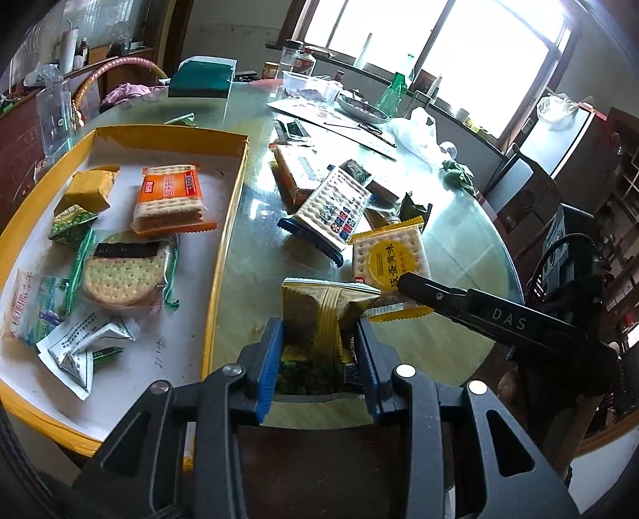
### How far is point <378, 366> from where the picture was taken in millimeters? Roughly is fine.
84

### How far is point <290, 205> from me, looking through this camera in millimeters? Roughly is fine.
288

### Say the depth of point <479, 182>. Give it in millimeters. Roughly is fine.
1454

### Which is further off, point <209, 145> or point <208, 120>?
point <208, 120>

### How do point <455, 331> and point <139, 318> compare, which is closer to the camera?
point <139, 318>

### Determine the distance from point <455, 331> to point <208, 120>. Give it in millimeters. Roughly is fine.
514

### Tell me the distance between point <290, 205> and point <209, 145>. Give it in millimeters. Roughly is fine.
126

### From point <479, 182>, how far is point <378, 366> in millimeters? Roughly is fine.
1916

